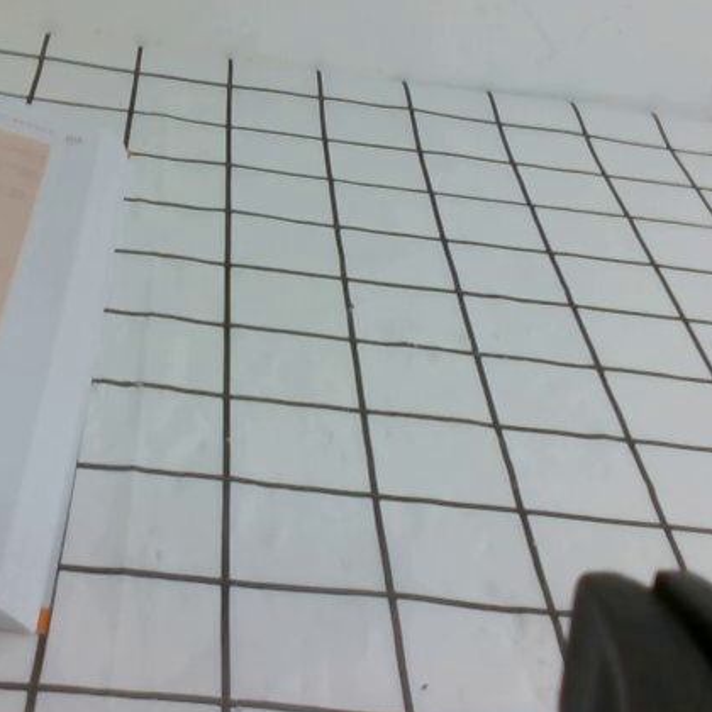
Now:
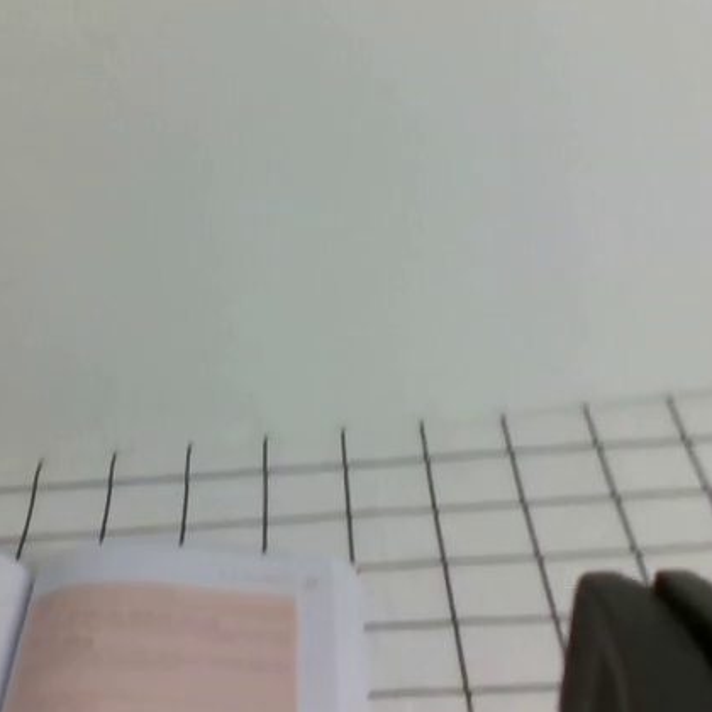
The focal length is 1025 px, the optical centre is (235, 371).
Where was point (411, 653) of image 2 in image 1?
[172, 223]
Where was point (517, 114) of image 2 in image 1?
out of view
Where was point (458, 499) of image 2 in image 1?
[255, 130]
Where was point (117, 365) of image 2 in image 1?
out of view
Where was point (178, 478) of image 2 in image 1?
out of view
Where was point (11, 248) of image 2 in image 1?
out of view
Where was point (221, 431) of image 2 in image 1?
[1, 3]
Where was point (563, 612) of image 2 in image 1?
[344, 232]
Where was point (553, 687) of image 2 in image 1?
[321, 280]
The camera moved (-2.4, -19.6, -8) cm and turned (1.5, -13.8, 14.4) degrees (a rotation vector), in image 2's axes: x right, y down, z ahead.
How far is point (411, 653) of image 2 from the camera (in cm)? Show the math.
Match in image 1: (172, 223)
Lens distortion: small
With the camera's turn undone = (172, 223) rotated by (-1.5, 13.8, -14.4) degrees = (386, 238)
Disparity in y = 238 - 653 = -415 px
Pixels from centre = 238 - 371 = -133 px
Depth = (focal length * move down - pixels from centre * move ahead) / disparity = (1025 * (-19.6) - (-133) * (-8)) / (-415) = (-20090 - 1064) / (-415) = -21154 / (-415) = 51.0 cm
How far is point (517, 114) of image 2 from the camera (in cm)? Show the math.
Match in image 1: out of view, so can't triangulate
Depth: about 50.1 cm
